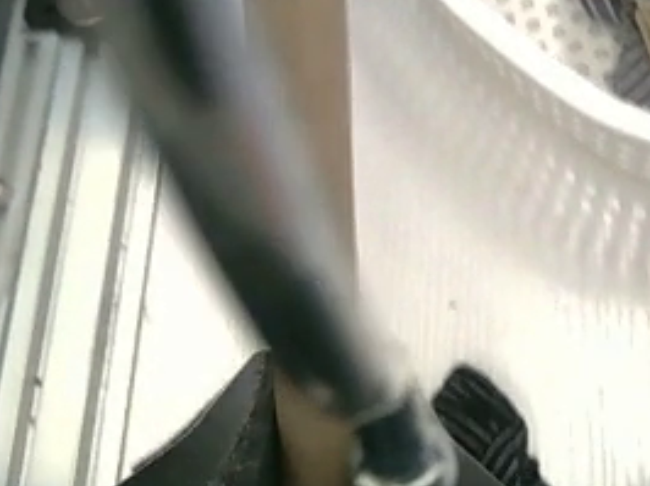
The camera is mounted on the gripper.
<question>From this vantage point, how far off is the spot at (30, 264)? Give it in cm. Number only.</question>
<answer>43.8</answer>
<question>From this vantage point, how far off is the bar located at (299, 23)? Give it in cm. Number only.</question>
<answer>9.6</answer>
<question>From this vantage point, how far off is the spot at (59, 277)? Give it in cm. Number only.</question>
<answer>43.4</answer>
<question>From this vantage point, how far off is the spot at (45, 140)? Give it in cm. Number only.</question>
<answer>46.2</answer>
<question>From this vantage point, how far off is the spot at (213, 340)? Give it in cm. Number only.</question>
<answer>41.0</answer>
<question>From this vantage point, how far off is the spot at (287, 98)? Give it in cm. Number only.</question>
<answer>10.0</answer>
